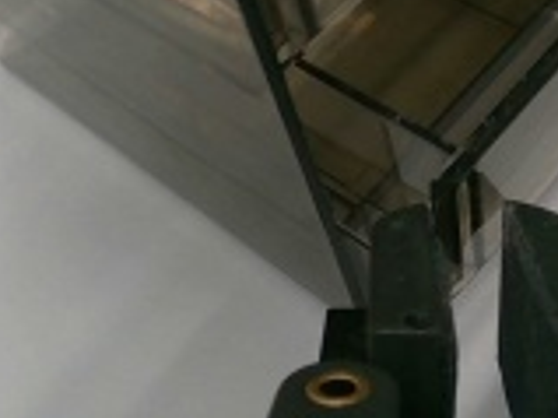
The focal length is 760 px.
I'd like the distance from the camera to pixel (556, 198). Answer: 0.158 meters
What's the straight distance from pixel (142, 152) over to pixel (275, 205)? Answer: 0.060 meters
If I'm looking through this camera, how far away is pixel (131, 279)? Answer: 0.172 meters
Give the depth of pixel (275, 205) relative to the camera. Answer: 0.124 meters
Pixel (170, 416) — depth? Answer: 0.153 meters
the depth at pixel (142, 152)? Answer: 0.175 meters
